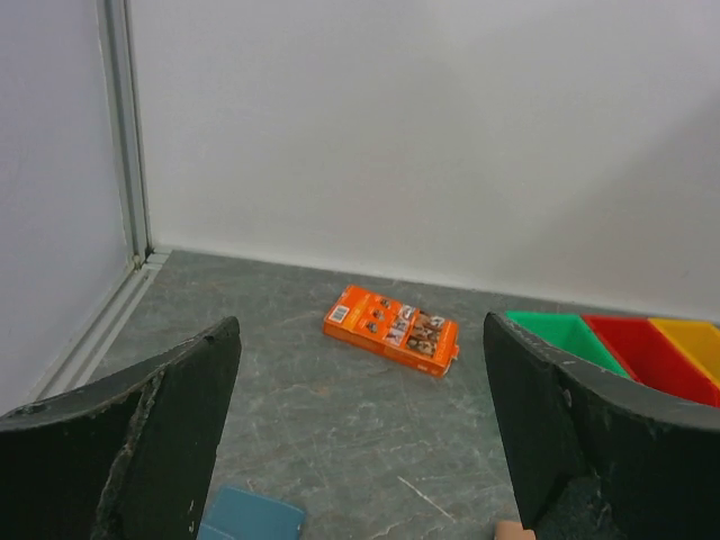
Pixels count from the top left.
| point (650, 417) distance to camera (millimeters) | 65 |
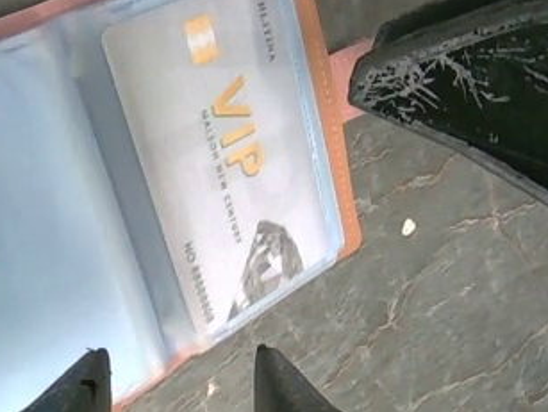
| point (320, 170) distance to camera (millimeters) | 221 |
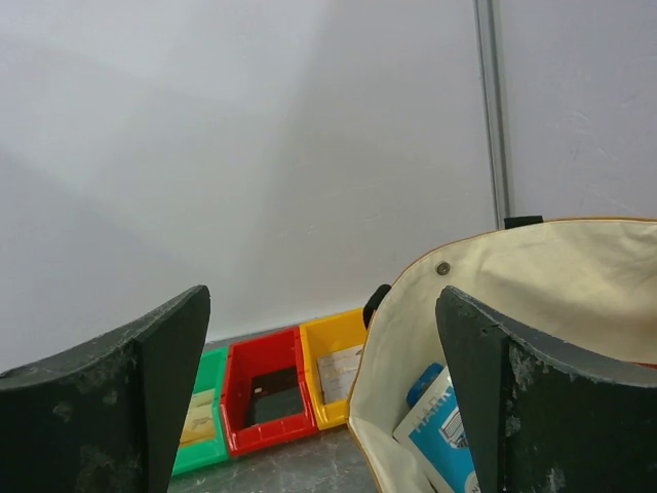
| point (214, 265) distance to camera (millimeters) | 815 |
